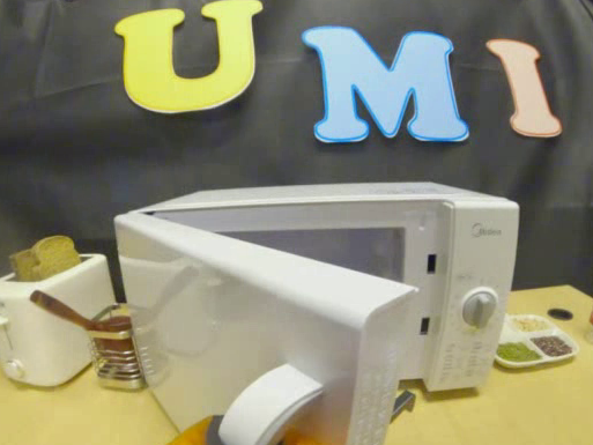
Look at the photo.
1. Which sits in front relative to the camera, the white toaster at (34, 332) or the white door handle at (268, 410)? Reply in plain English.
Of the white door handle at (268, 410) and the white toaster at (34, 332), the one nearer the lens is the white door handle.
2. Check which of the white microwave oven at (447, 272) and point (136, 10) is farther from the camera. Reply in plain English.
Given the white microwave oven at (447, 272) and point (136, 10), the farther one from the lens is point (136, 10).
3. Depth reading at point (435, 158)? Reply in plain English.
The z-distance from the camera to point (435, 158) is 84.0 cm.
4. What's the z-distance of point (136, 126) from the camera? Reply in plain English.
The camera sees point (136, 126) at a depth of 75.2 cm.
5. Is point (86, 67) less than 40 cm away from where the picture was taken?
no
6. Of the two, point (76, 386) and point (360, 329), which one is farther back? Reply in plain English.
Between point (76, 386) and point (360, 329), the object deeper in the scene is point (76, 386).
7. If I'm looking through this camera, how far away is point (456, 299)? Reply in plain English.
From the lens, point (456, 299) is about 38.5 cm away.
